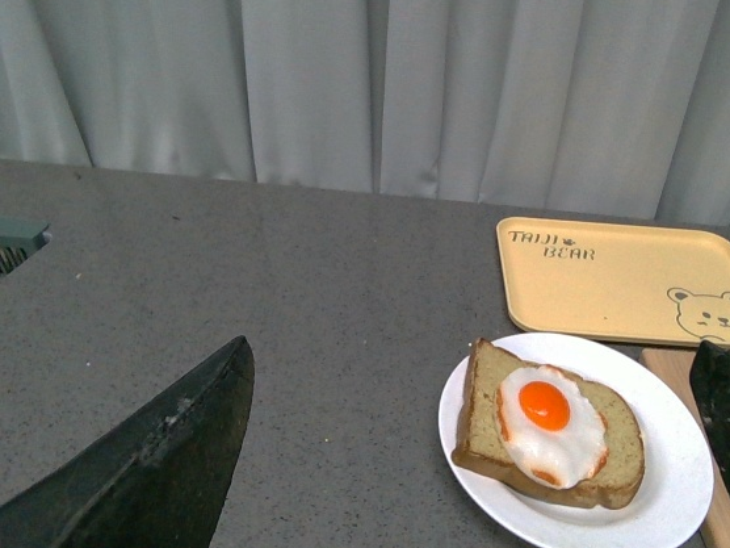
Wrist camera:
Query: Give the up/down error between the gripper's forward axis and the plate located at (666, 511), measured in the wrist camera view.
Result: Offset is 256 millimetres down.
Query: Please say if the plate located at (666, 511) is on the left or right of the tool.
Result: From what I can see, right.
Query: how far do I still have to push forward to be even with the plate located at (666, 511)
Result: Still 140 millimetres.
